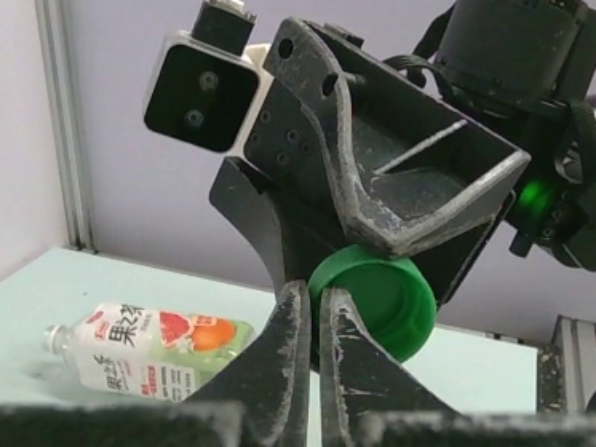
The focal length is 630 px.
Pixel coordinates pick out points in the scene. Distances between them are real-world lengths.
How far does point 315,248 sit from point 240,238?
0.73 metres

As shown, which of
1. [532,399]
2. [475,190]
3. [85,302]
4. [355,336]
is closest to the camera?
[355,336]

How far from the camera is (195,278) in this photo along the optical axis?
2.885 ft

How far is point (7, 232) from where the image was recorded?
86.7 cm

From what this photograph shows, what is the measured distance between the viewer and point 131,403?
64.4cm

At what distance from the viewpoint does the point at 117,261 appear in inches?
36.08

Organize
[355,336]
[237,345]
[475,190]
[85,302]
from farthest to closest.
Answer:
[85,302], [237,345], [475,190], [355,336]

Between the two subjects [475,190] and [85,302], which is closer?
[475,190]

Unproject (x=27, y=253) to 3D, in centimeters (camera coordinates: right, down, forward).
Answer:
(-38.7, 4.3, 91.1)

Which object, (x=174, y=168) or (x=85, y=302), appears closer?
(x=85, y=302)

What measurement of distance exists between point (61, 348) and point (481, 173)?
0.57 metres

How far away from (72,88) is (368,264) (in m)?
0.86

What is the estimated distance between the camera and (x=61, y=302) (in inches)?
32.20

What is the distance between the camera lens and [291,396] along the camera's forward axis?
0.08 m

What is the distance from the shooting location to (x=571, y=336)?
76.8cm

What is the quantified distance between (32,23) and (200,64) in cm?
69.1

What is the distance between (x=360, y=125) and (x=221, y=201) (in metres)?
0.07

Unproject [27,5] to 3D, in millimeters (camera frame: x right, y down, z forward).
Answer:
(-355, -287, 832)

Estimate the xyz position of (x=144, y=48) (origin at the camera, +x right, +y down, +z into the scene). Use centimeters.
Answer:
(-20.6, -23.6, 84.9)

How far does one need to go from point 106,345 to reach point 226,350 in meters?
0.12

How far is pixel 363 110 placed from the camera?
0.21 meters

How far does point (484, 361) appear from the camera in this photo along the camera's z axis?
72.4 cm

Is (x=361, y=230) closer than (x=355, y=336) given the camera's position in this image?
No
